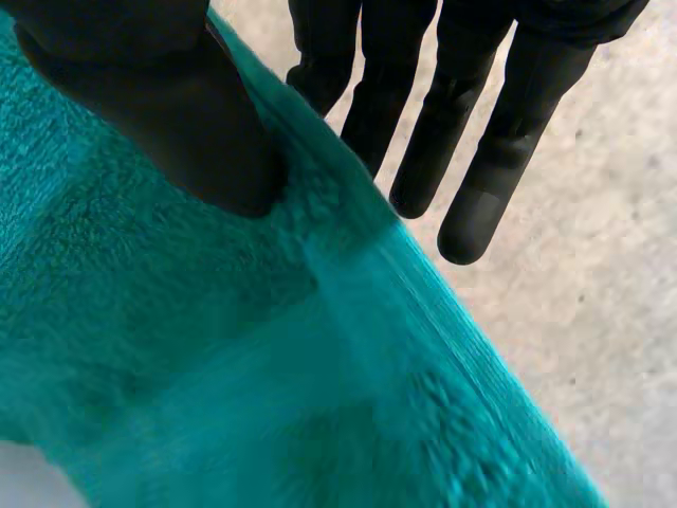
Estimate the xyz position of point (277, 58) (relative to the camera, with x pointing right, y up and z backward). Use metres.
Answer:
(-0.095, 0.320, -0.692)

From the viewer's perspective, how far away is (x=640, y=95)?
588 mm

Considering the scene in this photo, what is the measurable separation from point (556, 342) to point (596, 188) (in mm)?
241

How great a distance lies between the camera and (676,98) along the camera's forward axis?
1.901ft

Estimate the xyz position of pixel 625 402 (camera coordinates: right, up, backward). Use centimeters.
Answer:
(45.0, -23.5, -63.8)

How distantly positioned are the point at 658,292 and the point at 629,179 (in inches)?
6.83

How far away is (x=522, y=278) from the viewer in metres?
0.650

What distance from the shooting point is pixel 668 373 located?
62.1cm

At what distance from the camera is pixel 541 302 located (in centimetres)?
64.8

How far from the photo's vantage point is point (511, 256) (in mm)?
650

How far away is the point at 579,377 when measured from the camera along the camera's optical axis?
0.649 metres

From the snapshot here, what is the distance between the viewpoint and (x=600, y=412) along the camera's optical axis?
64.8 centimetres

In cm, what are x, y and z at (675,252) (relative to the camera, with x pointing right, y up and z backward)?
(49.6, -0.3, -60.1)

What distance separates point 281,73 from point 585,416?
2.431ft

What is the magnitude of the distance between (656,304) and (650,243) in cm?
9.1

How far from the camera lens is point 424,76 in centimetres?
64.6

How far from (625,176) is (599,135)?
70 millimetres

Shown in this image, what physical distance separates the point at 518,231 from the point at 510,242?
2.2 cm
